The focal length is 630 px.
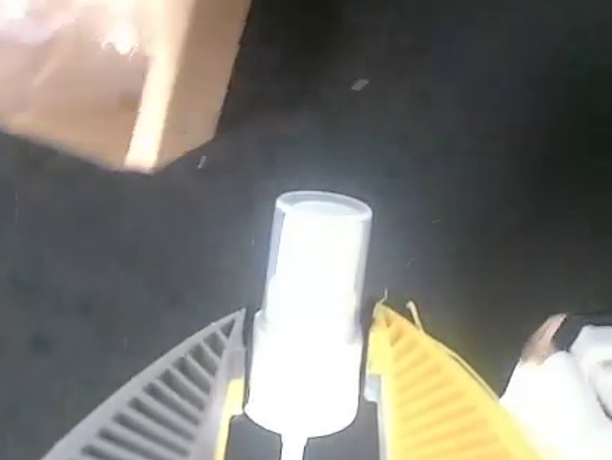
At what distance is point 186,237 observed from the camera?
0.767ft

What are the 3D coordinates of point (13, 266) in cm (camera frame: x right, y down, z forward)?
(-11.4, 1.4, 25.2)

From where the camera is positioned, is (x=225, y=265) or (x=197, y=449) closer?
(x=197, y=449)

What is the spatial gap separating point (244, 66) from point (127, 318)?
10.6 cm

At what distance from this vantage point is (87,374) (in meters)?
0.26

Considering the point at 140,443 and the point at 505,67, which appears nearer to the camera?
the point at 140,443

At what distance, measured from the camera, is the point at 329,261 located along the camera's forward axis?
0.12m

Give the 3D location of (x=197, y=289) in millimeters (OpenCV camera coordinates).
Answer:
(-41, 22, 238)

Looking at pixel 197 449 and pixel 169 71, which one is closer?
pixel 197 449

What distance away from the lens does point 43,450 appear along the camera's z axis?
0.27 meters

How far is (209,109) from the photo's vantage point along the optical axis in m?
0.20

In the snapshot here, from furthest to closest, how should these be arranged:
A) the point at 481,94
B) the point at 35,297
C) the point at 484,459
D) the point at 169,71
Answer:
the point at 35,297 → the point at 481,94 → the point at 169,71 → the point at 484,459

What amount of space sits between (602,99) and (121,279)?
0.18 m

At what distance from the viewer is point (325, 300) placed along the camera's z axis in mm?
126

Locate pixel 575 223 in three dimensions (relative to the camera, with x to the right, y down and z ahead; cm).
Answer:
(8.6, -0.2, 20.2)

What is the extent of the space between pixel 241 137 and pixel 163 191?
0.04m

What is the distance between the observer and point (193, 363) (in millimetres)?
112

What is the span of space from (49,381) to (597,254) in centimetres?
21.3

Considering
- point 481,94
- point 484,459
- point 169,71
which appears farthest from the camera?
point 481,94

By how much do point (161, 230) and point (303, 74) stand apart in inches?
3.06

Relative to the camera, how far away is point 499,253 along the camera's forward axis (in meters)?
0.21

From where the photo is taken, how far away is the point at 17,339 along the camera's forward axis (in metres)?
0.26

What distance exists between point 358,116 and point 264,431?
12.6 centimetres
